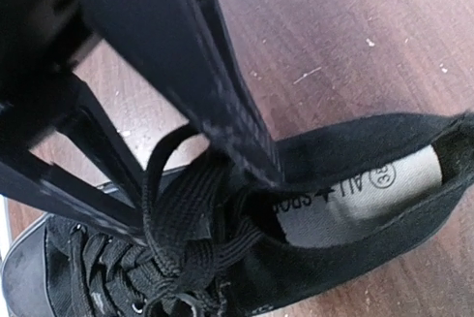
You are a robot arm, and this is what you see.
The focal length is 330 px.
Is the right half of the image free of the insole?
A: yes
B: no
B
Which half of the picture would contain the insole, right or left, after a flip that keeps the left and right edges where they are?
A: left
B: right
B
